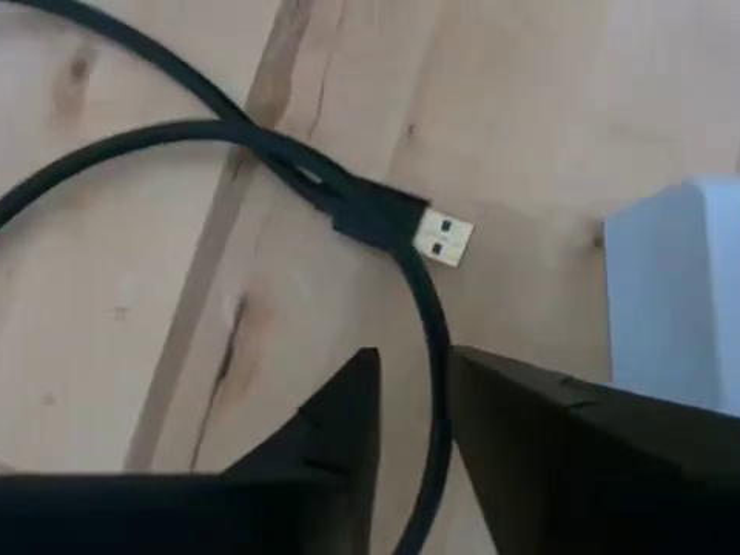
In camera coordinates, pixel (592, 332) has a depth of 13.1 cm.
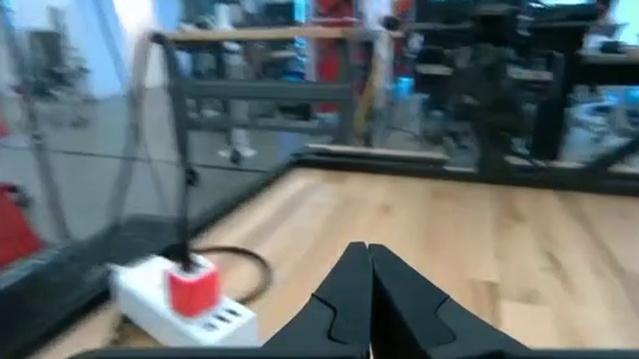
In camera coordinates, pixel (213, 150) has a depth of 314.1 cm.
